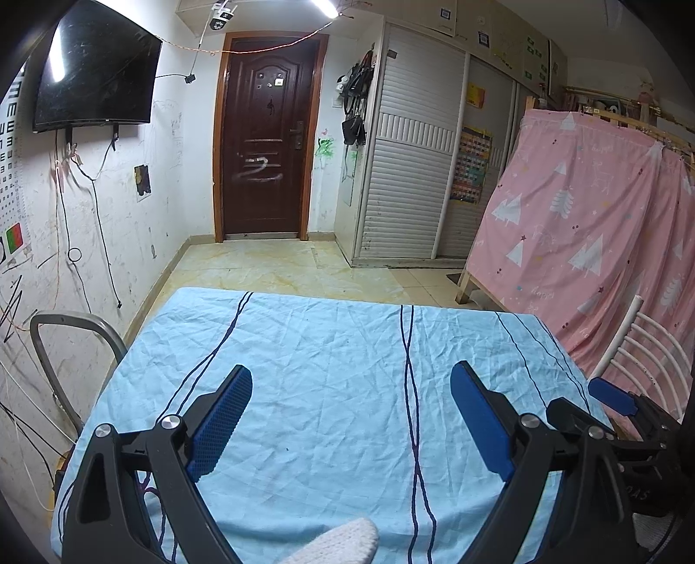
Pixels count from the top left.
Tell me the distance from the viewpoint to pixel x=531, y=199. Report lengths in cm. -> Around 124.2 cm.
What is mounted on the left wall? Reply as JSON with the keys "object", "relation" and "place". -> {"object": "black flat-screen TV", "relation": "on", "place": "left wall"}
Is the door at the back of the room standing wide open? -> No, it is shut.
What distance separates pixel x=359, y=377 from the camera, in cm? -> Around 25.4 cm.
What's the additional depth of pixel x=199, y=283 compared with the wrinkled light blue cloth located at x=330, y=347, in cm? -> Around 143.6 cm.
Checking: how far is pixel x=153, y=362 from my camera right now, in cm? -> Around 21.8 cm.
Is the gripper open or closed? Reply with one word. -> Open
